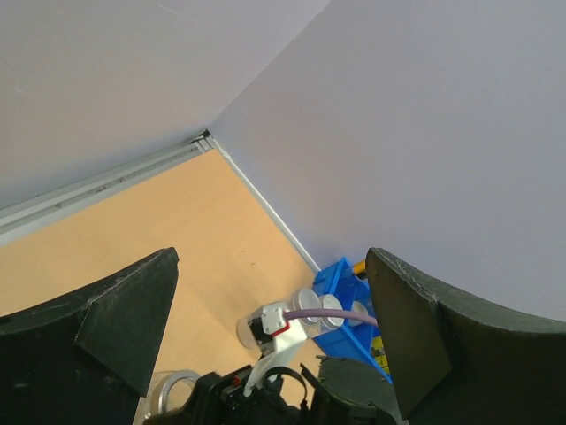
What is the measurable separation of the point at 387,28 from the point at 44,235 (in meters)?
0.657

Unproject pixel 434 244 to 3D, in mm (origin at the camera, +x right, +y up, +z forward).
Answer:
(338, -62, 780)

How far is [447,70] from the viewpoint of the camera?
0.633 m

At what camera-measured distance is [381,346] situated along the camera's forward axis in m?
0.820

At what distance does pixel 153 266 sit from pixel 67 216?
456 mm

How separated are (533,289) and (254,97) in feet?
2.453

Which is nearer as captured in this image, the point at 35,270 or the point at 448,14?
the point at 35,270

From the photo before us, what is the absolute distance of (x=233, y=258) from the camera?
68.7 centimetres

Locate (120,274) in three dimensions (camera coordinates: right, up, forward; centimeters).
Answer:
(-5.4, -1.9, 11.3)

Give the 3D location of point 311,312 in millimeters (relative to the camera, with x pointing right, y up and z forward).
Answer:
(36, -131, 475)

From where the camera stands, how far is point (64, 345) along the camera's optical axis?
0.250 feet

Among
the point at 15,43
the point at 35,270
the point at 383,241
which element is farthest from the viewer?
the point at 383,241

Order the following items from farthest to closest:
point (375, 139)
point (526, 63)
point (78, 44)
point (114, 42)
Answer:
point (375, 139) → point (526, 63) → point (114, 42) → point (78, 44)

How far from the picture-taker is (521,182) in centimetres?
66.8

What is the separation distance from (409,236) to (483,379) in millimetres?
770

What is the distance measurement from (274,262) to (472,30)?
0.580 meters

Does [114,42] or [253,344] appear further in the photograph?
[253,344]

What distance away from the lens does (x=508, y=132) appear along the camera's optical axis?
64.1 centimetres

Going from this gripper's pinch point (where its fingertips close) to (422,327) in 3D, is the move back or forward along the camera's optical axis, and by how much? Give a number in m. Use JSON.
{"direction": "back", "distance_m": 0.058}

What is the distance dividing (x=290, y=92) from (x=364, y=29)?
19.1 cm

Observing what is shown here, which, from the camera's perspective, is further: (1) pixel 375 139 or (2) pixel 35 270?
(1) pixel 375 139

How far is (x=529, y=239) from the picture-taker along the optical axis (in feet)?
2.316

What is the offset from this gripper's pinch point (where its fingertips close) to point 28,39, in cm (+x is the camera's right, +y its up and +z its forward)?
(-18.9, 15.1, 11.0)

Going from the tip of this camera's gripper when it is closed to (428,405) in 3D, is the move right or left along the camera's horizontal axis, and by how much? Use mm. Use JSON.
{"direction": "right", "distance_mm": 43}

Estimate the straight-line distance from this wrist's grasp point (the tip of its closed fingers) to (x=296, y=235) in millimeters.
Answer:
748

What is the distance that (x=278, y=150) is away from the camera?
0.816 metres

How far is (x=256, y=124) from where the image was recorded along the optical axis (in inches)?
31.78
